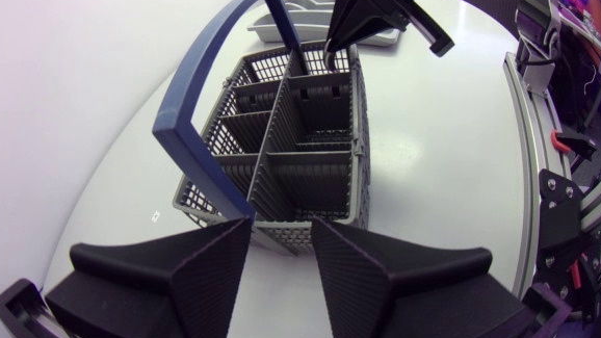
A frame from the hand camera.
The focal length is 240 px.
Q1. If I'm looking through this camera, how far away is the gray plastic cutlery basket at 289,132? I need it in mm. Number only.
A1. 240

